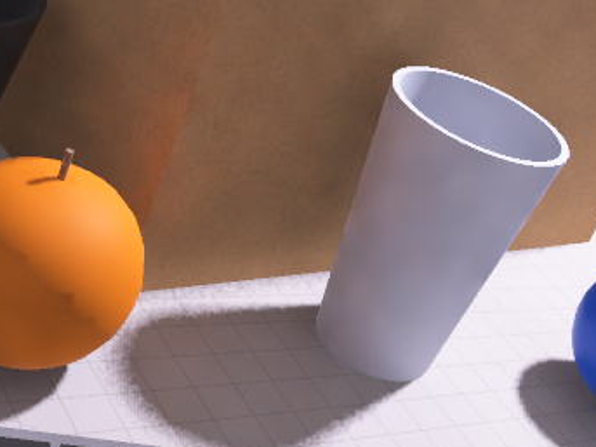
Pixel column 14, row 418 is how far from the cup located at column 431, row 218 in m?
Answer: Approx. 0.154 m
Would you say pixel column 35, row 404 lies more than 0.87 m from where the camera is?
Answer: No
In the actual world, pixel column 174, row 75 is how far from pixel column 343, row 310 in m?
Answer: Approx. 0.111 m
Please report the distance between the lens and the cup located at column 431, row 218. Measure in m.
Answer: Approx. 0.422 m
Judging by depth only, is pixel column 13, row 414 nearer to the viewer than pixel column 343, row 310?
Answer: Yes
How far back from the lens is pixel column 374, row 305 in m?
Answer: Approx. 0.447 m
